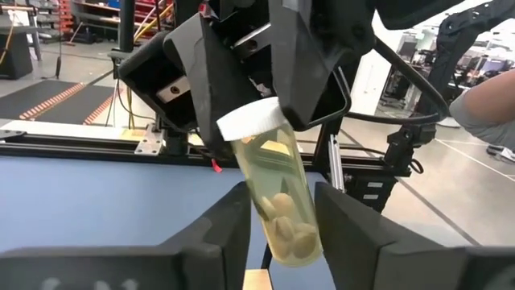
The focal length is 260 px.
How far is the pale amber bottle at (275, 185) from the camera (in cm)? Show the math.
Physical size ≈ 2.0 cm
Endpoints: (251, 195), (304, 173)
Size in the image = √((304 − 251)² + (195 − 173)²) = 57 px
Depth = focal length × physical size / size in the image = 260 × 2.0 / 57 = 9.1 cm
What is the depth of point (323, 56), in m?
0.099
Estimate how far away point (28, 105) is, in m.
2.520
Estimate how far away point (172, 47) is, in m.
0.135
